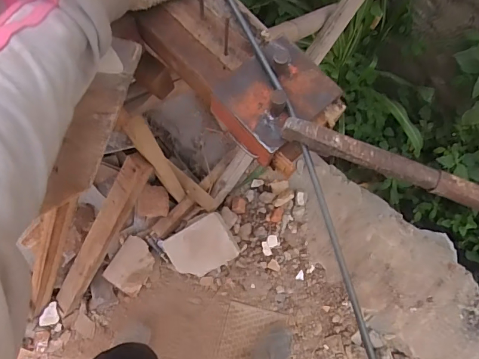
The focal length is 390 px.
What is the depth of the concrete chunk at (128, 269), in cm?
125.2
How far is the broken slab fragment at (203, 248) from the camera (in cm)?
123.7
